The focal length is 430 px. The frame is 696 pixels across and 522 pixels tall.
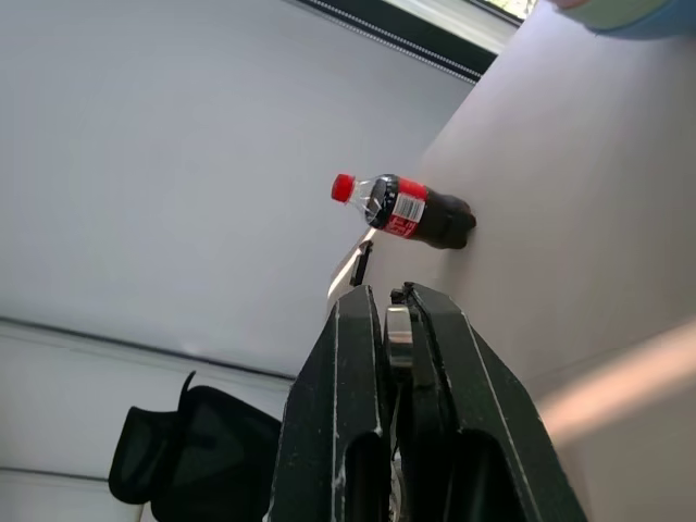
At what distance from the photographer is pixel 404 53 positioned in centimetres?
75.1

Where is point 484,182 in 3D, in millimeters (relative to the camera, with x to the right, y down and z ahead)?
(154, -88, 467)

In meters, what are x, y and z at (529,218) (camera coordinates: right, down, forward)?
(0.165, -0.040, 0.381)

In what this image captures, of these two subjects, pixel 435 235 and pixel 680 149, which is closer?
pixel 680 149

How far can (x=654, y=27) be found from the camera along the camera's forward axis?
25.4 centimetres

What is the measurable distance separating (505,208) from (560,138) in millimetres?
79

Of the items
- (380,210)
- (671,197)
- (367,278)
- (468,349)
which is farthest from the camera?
(367,278)

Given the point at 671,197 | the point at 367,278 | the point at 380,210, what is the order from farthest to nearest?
1. the point at 367,278
2. the point at 380,210
3. the point at 671,197

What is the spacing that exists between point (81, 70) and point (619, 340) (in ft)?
3.302

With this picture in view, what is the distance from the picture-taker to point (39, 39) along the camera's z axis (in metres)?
0.819

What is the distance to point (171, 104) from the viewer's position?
0.876 meters

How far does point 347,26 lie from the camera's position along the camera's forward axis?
0.732 metres

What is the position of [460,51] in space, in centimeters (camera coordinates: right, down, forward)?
(20.1, -36.3, 73.0)

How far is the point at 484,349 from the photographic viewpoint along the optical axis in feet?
0.229

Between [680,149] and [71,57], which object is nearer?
[680,149]

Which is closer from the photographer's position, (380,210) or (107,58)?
(380,210)

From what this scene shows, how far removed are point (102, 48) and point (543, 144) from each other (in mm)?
837

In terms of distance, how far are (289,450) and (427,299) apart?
4.0 centimetres

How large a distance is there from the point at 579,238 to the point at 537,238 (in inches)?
1.79

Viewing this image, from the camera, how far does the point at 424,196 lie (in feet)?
1.426

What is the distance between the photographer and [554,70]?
406mm

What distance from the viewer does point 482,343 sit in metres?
0.071

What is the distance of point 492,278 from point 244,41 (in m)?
0.652
